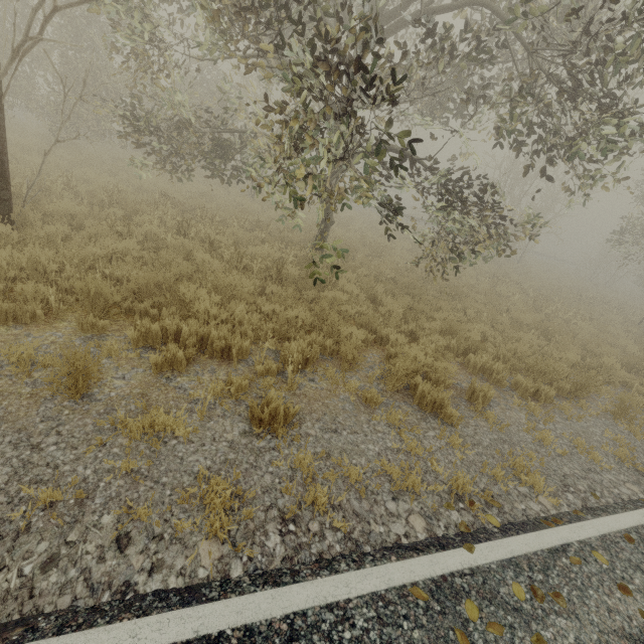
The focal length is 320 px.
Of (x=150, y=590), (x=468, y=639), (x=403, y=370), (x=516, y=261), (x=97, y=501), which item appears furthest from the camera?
(x=516, y=261)

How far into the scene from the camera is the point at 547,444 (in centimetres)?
518

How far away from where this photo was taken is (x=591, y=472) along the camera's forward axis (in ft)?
16.1

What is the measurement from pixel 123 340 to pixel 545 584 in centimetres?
551

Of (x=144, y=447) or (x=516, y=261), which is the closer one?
(x=144, y=447)

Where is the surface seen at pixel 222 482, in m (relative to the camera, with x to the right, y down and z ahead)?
(-0.92, 1.48, 2.98)

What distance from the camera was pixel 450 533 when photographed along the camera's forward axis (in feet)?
10.7

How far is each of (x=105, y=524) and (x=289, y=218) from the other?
14.1 m

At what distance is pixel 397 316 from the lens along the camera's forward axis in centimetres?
776

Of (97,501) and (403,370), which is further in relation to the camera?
(403,370)

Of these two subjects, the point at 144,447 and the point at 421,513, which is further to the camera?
the point at 421,513

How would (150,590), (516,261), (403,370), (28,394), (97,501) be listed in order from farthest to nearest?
(516,261), (403,370), (28,394), (97,501), (150,590)

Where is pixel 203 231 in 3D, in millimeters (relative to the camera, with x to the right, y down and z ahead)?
(-3029, -2307, 8250)

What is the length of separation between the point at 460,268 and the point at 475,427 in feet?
45.9

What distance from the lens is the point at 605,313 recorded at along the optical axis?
16.5 meters

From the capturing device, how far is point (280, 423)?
12.0ft

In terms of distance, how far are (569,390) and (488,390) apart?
297cm

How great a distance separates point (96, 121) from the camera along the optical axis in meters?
14.2

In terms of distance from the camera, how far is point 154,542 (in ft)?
8.14

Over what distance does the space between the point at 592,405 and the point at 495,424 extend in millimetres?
3597

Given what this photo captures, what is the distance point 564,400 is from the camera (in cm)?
638

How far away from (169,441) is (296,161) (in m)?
3.87

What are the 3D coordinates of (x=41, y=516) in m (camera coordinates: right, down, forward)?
(-2.12, 1.47, 2.44)
